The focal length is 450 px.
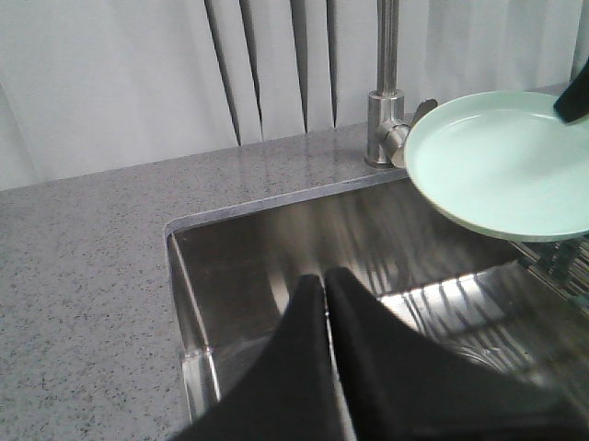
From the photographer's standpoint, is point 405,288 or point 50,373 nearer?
point 50,373

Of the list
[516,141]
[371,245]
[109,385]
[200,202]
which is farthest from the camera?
[371,245]

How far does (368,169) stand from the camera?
585 millimetres

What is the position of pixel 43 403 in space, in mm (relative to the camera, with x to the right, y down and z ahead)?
(-171, 145, 323)

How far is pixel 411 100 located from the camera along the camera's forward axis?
2.378 ft

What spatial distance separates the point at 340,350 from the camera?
9.2 cm

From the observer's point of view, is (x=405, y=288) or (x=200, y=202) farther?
(x=405, y=288)

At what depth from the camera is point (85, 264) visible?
18.12 inches

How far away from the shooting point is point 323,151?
0.64 meters

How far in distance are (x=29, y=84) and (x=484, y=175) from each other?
53.5 cm

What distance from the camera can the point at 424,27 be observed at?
26.19 inches

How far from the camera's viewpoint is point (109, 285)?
16.84 inches

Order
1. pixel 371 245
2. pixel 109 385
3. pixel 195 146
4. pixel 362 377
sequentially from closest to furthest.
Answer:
pixel 362 377, pixel 109 385, pixel 371 245, pixel 195 146

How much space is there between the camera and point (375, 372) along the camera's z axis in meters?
0.07

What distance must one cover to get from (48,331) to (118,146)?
0.32 m

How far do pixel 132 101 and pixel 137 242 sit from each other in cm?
22.7

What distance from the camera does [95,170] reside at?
25.27 inches

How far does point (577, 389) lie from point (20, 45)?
2.417 feet

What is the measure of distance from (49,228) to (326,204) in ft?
1.06

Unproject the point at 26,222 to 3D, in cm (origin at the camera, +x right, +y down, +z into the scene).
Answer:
(-30.6, 2.7, 54.0)

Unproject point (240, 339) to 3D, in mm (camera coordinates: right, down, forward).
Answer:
(-57, 178, 578)

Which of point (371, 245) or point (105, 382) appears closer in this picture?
point (105, 382)

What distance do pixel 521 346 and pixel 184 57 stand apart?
55.0 centimetres
